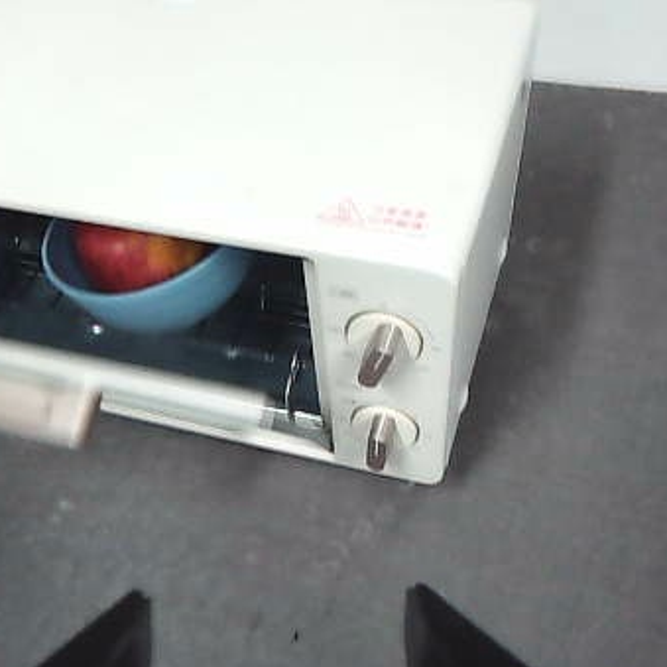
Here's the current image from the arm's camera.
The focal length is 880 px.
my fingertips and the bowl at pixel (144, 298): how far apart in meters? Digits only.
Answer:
0.350
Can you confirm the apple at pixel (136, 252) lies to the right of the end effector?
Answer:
Nope.
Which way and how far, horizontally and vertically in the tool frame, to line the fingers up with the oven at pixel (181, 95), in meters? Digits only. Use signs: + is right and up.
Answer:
[-0.046, 0.055]
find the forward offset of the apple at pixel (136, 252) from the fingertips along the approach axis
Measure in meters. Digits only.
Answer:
0.346
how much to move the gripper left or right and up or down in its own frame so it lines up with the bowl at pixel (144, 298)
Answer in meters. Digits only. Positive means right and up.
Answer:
[-0.066, -0.042]
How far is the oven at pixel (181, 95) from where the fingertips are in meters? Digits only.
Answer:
0.378
